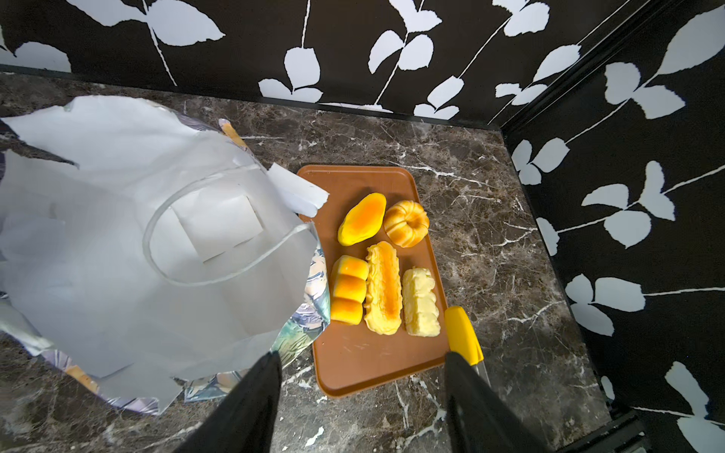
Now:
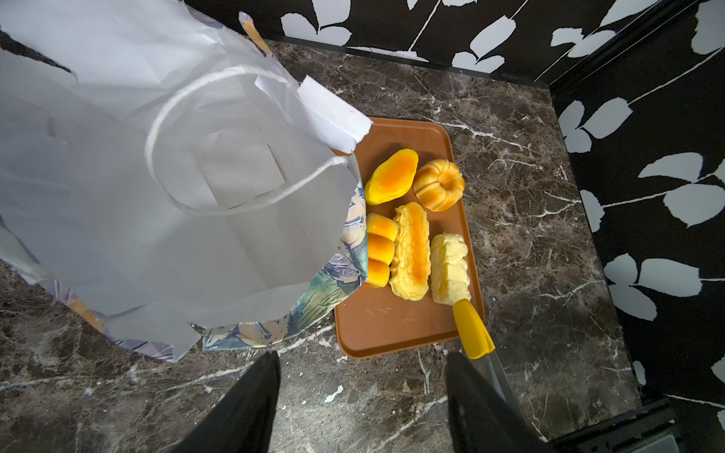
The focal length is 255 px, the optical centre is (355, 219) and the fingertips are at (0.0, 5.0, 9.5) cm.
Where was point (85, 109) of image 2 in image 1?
[83, 191]
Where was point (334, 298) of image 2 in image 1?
[301, 344]
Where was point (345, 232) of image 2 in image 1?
[308, 286]
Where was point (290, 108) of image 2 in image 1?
[262, 182]
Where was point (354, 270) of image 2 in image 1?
[318, 317]
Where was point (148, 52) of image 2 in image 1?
[140, 142]
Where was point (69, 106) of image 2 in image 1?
[70, 190]
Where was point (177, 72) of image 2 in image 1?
[164, 155]
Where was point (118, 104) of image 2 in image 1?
[111, 183]
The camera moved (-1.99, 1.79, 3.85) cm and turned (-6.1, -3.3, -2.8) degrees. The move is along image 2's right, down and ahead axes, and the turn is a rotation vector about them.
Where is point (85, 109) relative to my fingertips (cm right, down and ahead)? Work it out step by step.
Same point in image 1: (83, 191)
Lens distortion: small, but non-square pixels can throw off triangulation
Estimated depth ≈ 18.1 cm
Right of the camera ≈ -19.3 cm
Down from the camera ≈ -7.4 cm
Offset = (right, down, depth) - fingertips = (-19.3, -7.4, 18.1) - (0.0, 5.0, 9.5) = (-19.3, -12.4, 8.6) cm
Would the fingertips close on that exact spot? no
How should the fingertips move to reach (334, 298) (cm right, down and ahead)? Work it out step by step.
Same point in image 1: (301, 344)
Lens distortion: small
Without the rotation = (301, 344) rotated by (6.1, 3.3, 2.8) degrees = (313, 309)
Disparity in x = 313 - 334 = -21 px
Pixels from centre = 313 - 355 = -42 px
Depth = (focal length × move right - pixels from centre × move ahead) / disparity = (255 × (-1.99) - (-42) × 3.85) / (-21) = (-507.45 - (-161.7)) / (-21) = -345.75 / (-21) = 16.5 cm
Right of the camera ≈ -1.3 cm
Down from the camera ≈ 4.8 cm
Offset = (right, down, depth) - fingertips = (-1.3, 4.8, 16.5) - (0.0, 5.0, 9.5) = (-1.3, -0.2, 7.0) cm
Would the fingertips close on that exact spot? no
